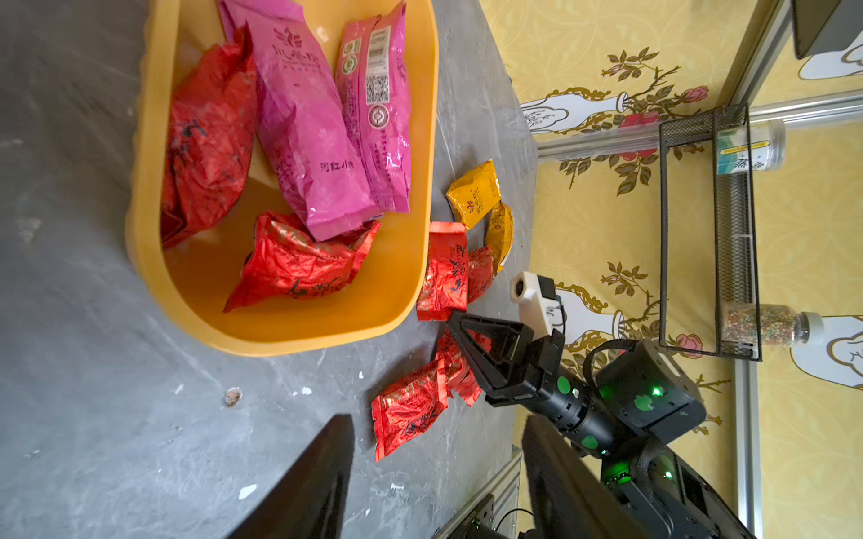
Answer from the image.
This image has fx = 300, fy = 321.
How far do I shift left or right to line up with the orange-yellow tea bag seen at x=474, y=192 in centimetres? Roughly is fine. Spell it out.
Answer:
Right by five centimetres.
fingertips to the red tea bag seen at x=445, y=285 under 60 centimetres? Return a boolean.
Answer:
True
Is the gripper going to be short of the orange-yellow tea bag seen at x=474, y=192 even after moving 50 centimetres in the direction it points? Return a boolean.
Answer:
False
